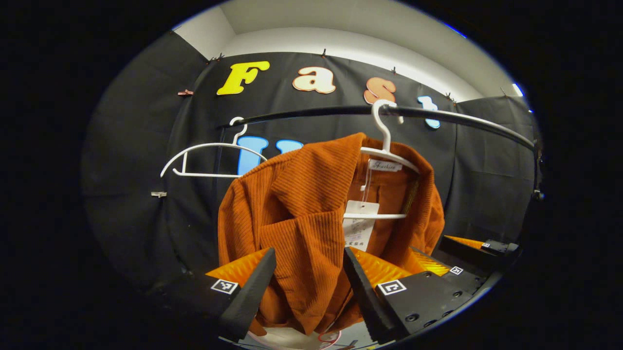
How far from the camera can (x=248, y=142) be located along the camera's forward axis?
0.714m

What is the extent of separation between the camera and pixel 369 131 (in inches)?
28.66

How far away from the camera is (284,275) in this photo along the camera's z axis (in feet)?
0.507

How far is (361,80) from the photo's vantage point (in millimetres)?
717

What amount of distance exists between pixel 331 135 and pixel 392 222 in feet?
1.962

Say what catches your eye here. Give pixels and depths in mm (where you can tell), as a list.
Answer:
- rust jacket (302, 223): 155 mm
- rail (463, 119)
- bare white hanger (209, 158)

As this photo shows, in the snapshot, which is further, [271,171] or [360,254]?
[271,171]

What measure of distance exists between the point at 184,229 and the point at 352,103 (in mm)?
1359

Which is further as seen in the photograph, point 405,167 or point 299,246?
point 405,167

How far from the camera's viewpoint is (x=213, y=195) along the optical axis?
18.03 inches

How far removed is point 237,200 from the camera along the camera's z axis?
152 mm

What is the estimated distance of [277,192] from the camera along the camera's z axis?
156mm

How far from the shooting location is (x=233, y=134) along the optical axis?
71.4 centimetres

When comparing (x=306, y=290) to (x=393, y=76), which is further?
(x=393, y=76)

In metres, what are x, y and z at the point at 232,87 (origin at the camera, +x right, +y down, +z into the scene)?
(-0.478, -0.625, 0.702)

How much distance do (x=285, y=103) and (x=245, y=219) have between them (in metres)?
0.753

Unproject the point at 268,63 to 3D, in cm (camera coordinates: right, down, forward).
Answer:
(-27.0, -83.1, 70.7)

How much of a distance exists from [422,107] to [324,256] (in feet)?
3.445
